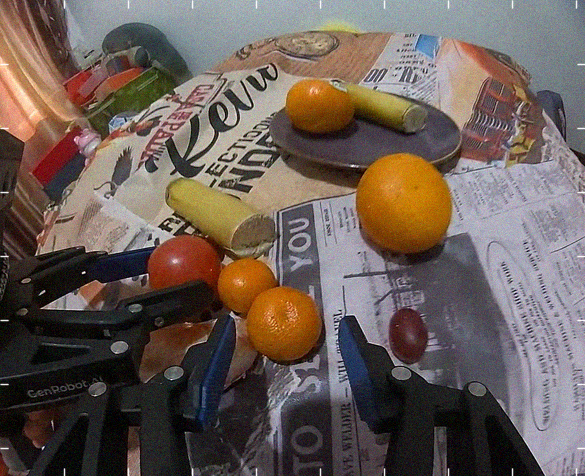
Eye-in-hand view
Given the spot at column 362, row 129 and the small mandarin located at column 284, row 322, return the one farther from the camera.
The spot at column 362, row 129, it's more distant.
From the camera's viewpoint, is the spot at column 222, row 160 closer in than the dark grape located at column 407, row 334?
No
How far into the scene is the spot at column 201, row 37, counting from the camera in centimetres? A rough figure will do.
Roughly 109 cm.
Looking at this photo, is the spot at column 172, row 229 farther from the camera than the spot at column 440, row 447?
Yes
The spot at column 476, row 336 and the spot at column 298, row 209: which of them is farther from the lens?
It's the spot at column 298, row 209.
